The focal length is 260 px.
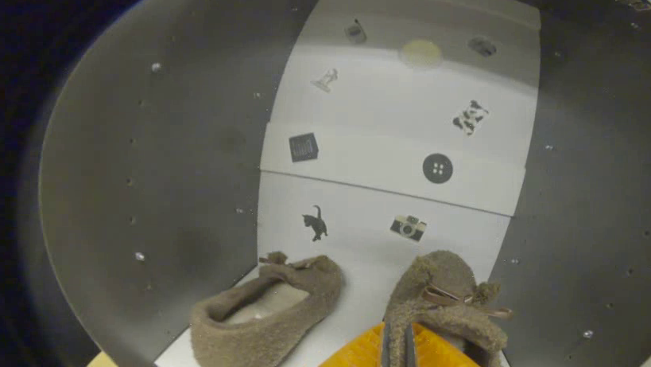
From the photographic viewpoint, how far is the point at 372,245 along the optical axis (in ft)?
1.023

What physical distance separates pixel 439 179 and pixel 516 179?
10.4cm

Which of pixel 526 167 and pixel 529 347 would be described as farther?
pixel 526 167

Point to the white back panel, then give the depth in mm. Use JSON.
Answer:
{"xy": [402, 133], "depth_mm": 296}

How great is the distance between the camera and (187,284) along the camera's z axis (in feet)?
0.707

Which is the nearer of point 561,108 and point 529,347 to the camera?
point 529,347

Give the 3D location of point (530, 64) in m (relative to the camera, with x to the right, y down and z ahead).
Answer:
(0.263, -0.219, 0.237)

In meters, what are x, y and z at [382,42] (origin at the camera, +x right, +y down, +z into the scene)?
(0.059, -0.227, 0.296)

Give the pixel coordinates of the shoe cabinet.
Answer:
(148, 173)

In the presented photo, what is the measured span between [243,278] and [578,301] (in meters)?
0.385

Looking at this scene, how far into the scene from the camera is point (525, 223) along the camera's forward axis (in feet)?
0.734

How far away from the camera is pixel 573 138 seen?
159 mm

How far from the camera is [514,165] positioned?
0.257 metres

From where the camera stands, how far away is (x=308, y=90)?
32.6 centimetres

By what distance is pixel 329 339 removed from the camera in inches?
8.23

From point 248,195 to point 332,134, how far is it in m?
0.139

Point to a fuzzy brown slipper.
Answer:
(443,300)

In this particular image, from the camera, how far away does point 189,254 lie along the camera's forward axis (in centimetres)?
22.2

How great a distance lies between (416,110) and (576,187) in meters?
0.208

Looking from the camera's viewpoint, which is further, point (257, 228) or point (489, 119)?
point (257, 228)
